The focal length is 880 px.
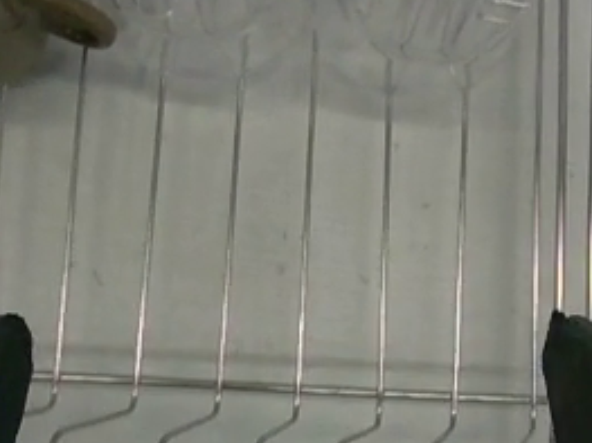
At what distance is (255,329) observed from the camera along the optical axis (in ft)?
1.175

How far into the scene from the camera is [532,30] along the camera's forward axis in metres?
0.381

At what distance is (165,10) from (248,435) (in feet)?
0.554

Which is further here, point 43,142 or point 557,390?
point 43,142

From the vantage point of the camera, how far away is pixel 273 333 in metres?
0.358

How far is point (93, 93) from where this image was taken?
369mm

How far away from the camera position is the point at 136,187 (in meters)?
0.365

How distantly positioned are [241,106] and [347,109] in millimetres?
45

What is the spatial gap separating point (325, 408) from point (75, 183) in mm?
137

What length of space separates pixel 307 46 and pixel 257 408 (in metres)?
0.153

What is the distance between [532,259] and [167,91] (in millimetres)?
169

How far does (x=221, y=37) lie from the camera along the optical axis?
12.39 inches

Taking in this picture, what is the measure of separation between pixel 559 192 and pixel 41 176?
21.7 cm

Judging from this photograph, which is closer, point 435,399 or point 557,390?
point 557,390

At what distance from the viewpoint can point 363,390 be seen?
0.355 metres

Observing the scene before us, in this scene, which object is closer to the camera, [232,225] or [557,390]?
[557,390]

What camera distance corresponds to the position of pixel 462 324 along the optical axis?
36.2cm

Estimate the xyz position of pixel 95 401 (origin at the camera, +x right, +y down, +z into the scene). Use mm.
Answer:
(-80, 72, 352)

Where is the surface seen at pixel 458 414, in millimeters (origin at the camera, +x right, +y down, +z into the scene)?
(67, 80, 357)

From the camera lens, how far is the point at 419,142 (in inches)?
14.62

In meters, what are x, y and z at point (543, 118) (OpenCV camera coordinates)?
(0.107, -0.045, 0.376)
